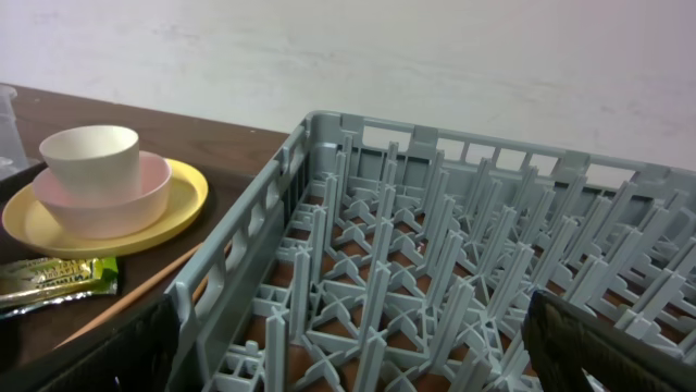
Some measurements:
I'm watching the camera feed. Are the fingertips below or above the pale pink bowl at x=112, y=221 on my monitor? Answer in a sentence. In the picture, the fingertips are below the pale pink bowl at x=112, y=221.
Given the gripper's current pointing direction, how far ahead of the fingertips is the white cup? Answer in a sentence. The white cup lies ahead of the gripper tips, along the gripper axis, by 20.9 centimetres.
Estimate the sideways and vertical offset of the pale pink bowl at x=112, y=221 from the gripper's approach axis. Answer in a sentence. The in-plane displacement from the gripper axis to the pale pink bowl at x=112, y=221 amounts to 21.6 centimetres to the left and 8.6 centimetres down.
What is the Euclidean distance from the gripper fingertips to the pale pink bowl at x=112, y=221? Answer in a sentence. The gap between the jaw tips and the pale pink bowl is about 31.4 centimetres.
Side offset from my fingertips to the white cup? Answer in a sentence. Taken left-right from the claw, the white cup is located 22.4 centimetres to the left.
